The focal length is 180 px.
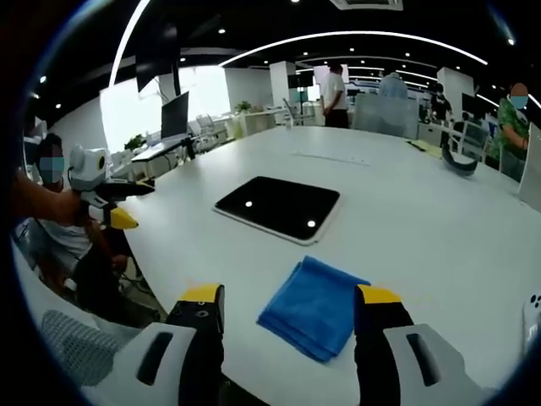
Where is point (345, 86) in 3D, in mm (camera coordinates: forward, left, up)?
(1908, -877, 1654)

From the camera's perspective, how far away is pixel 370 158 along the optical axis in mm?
531

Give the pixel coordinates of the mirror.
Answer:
[279,207]

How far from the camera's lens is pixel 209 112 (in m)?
4.31

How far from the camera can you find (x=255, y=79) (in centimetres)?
505.6

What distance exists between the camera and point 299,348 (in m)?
0.14

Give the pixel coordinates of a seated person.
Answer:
(71, 240)

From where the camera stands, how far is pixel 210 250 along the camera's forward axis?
10.43 inches

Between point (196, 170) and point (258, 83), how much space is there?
627.7 cm

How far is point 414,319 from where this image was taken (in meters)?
0.13

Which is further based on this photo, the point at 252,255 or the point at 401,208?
the point at 401,208

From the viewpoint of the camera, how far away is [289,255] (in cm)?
24.5

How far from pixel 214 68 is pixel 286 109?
302.5cm

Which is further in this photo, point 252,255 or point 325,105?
point 325,105

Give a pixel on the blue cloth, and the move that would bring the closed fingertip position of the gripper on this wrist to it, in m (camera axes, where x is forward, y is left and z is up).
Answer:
(314,306), offset (0.037, -0.024, -0.049)

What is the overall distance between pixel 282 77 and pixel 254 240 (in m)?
6.46

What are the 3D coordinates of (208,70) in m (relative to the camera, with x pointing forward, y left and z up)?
(3.810, 2.183, 4.099)

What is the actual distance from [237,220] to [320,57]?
22.377 feet

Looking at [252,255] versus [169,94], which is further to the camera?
[169,94]

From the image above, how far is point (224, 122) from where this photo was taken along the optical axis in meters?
4.18
